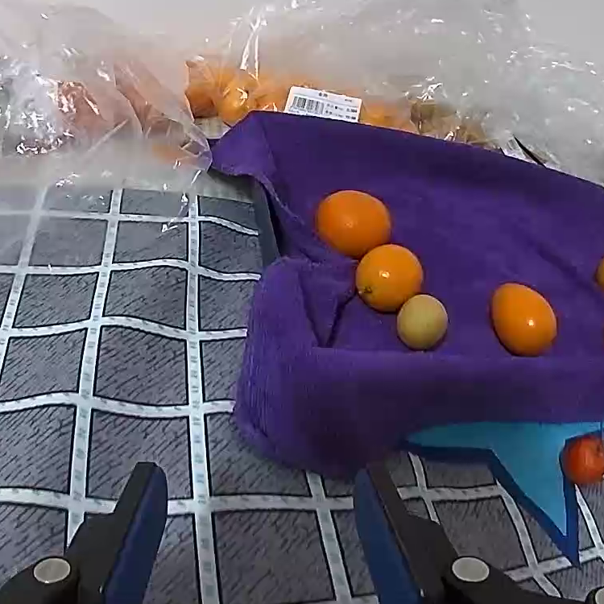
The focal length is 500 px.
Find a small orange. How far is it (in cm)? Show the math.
Pixel: (390, 275)
Opposite edges: (367, 252), (407, 299)
Span in pixels = √((407 − 367)² + (299 − 252)²) = 62 px
Actual span ≈ 2.8 cm
Depth = focal length × actual span / span in pixels = 500 × 2.8 / 62 = 22.6 cm
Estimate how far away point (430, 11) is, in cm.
35.8
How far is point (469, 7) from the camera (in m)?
0.360
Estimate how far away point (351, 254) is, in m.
0.246
